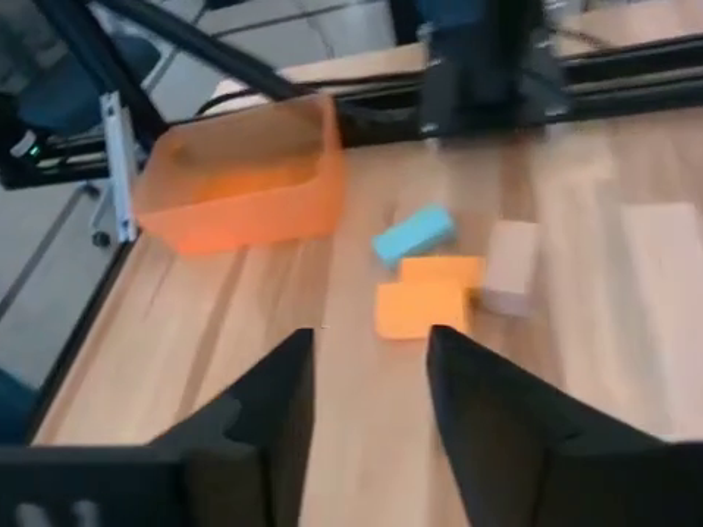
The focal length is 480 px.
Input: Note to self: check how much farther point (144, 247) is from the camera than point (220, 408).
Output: 0.428 meters.
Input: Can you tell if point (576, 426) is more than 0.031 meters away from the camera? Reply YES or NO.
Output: YES.
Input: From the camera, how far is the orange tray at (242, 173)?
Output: 0.522 meters.
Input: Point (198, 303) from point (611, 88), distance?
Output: 0.413 meters.
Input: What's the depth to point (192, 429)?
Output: 0.061 meters.
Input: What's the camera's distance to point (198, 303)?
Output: 0.425 meters.
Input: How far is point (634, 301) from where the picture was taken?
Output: 0.323 meters.
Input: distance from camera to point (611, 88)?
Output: 0.431 meters.
